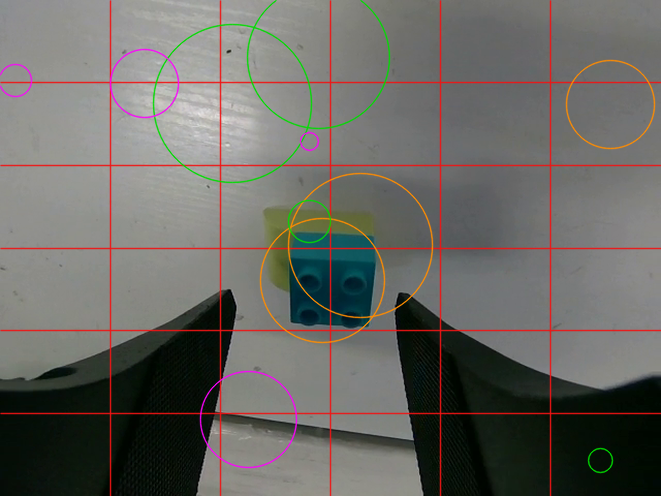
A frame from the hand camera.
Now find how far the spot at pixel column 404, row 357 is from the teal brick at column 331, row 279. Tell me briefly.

The distance is about 3.6 centimetres.

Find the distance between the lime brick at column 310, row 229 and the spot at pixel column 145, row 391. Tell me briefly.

~9.3 centimetres

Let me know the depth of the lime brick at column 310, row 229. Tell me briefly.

Close to 16.1 centimetres.

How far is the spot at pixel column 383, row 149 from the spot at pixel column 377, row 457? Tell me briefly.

My estimate is 20.4 centimetres.

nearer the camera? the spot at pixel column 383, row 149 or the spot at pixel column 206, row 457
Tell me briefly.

Looks like the spot at pixel column 383, row 149.

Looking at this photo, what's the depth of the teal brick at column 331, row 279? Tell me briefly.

Maybe 14.4 centimetres.

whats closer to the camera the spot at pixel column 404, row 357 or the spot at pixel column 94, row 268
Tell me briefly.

It looks like the spot at pixel column 404, row 357 is nearer.

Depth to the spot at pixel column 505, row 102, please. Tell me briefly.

It's 14.6 centimetres away.

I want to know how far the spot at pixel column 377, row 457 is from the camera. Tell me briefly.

26.3 centimetres.

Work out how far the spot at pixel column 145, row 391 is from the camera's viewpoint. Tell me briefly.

The camera is 8.0 centimetres from the spot at pixel column 145, row 391.

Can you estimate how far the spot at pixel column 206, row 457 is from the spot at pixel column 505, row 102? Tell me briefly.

Straight line: 27.3 centimetres.

